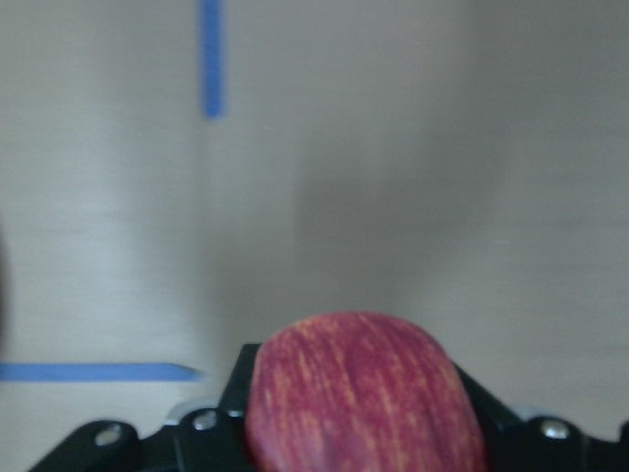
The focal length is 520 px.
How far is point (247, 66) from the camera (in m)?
0.231
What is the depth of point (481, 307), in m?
0.252
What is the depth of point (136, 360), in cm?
26.3
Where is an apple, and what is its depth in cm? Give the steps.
Pixel: (356, 392)
Edge pixels: (250, 391), (464, 391)
Apparent size = 464 - 250 = 214 px
Actual size ~ 4.8 cm
Distance = focal length * actual size / apparent size = 520 * 4.8 / 214 = 11.7 cm
